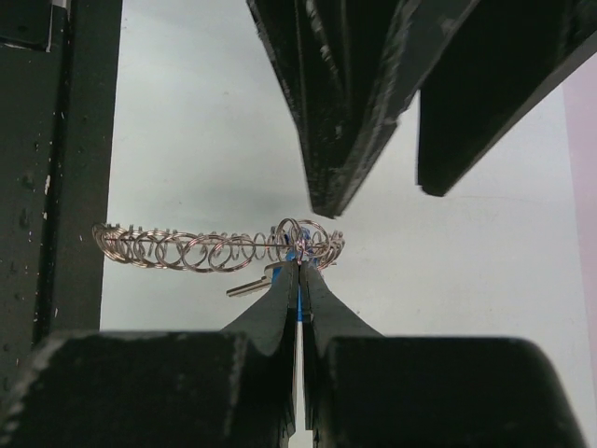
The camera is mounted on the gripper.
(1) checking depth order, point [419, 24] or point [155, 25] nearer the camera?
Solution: point [419, 24]
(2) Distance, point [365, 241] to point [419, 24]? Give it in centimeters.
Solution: 34.3 centimetres
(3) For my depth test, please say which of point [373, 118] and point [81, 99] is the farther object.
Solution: point [81, 99]
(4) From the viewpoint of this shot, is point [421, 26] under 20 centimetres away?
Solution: yes
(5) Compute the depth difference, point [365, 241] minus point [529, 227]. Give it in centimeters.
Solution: -13.4 centimetres
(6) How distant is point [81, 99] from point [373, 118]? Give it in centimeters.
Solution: 30.9 centimetres
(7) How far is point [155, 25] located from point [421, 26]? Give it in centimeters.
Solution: 33.8 centimetres
